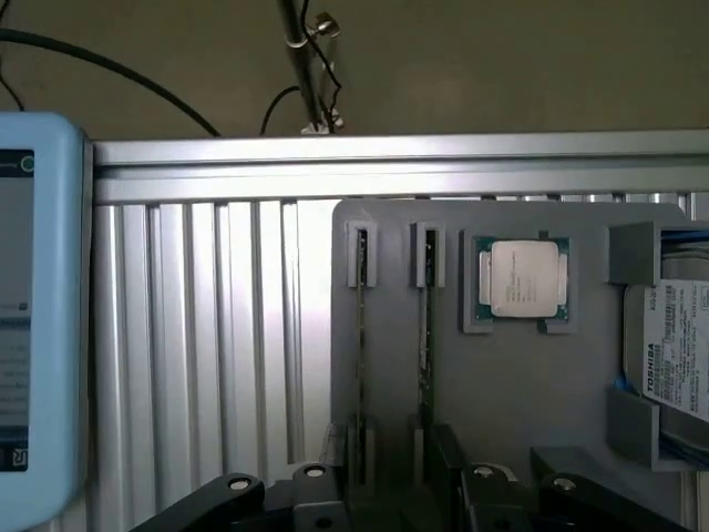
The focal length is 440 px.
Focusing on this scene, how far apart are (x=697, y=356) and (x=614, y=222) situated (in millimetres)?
90

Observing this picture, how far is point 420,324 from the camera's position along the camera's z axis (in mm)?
252

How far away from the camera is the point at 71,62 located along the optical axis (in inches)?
43.26

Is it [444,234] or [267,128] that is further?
[267,128]

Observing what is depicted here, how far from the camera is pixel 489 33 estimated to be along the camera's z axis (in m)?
1.11

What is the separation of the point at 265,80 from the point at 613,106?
2.937 feet

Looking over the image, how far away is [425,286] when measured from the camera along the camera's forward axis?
0.23 m

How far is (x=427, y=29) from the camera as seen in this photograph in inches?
43.46

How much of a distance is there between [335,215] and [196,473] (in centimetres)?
17.3

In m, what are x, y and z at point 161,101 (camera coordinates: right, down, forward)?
(-0.489, -0.431, 1.099)

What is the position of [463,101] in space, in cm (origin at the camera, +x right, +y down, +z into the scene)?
(27.9, -43.1, 110.3)

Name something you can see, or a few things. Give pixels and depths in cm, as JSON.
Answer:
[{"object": "hard drive", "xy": [675, 354], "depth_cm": 20.8}, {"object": "processor chip", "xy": [524, 278], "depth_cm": 23.9}, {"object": "ram", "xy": [428, 334], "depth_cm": 24.2}, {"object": "grey holder tray", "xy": [499, 400], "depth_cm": 25.2}]

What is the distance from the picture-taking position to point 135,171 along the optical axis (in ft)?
0.84

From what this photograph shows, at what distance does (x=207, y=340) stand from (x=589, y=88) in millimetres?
1215

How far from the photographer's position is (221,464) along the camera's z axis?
255mm

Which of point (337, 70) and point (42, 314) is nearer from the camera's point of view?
point (42, 314)

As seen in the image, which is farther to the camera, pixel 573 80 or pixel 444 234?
pixel 573 80

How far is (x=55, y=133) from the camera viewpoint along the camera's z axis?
0.725 ft
